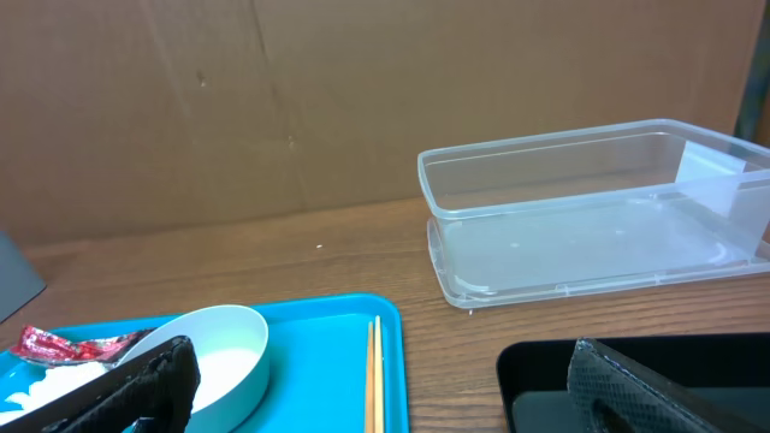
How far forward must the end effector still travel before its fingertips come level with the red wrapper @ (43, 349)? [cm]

20.7 cm.

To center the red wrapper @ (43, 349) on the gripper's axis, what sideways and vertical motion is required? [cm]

32.2 cm to the left, 19.8 cm down.

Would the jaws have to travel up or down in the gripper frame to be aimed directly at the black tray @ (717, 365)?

Down.

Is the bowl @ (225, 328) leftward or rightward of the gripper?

Left.

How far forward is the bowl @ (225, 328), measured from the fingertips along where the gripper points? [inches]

8.2 in.

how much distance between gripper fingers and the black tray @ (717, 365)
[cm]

28.1 cm.

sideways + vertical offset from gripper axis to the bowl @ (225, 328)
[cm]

14.4 cm to the left, 17.2 cm down.

